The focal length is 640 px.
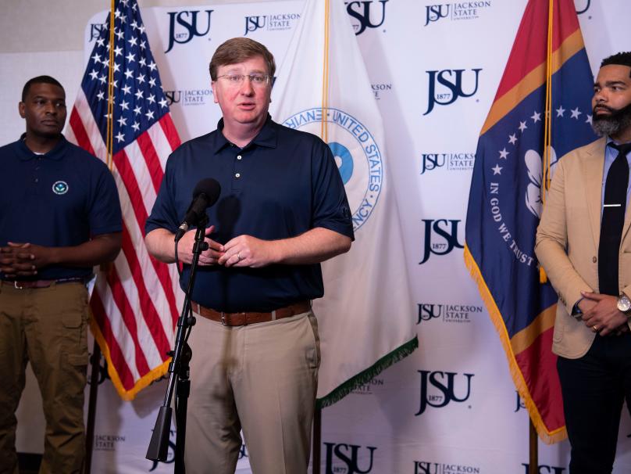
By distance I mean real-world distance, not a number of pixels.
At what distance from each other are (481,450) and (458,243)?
1.01 meters

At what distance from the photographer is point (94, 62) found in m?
3.28

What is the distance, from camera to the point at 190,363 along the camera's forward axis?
195cm

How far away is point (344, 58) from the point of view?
2.98m

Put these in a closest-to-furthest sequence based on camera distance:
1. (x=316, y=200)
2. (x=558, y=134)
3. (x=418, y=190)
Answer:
(x=316, y=200) → (x=558, y=134) → (x=418, y=190)

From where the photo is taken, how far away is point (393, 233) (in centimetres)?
293

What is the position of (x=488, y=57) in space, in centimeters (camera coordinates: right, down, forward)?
(85, -88, 312)

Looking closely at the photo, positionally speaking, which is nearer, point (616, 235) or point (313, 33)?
point (616, 235)

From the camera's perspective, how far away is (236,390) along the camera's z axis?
6.19 feet

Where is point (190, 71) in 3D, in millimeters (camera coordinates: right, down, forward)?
(-675, -896, 3506)

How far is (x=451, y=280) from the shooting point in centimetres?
317

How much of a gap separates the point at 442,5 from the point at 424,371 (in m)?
1.83

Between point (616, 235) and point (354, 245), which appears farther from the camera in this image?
point (354, 245)

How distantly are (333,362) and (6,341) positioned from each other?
1.43m

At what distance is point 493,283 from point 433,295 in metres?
0.50

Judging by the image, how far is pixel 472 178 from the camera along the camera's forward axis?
108 inches

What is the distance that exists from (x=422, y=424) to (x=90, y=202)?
192cm

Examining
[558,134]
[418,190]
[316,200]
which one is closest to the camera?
[316,200]

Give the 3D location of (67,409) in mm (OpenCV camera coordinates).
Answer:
(-1086, 755, 2849)

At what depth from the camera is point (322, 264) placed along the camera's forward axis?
2903 mm

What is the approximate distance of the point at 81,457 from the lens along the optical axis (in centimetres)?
287

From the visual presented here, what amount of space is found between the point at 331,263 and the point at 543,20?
1.41 meters

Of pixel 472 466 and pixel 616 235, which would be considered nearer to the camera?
pixel 616 235
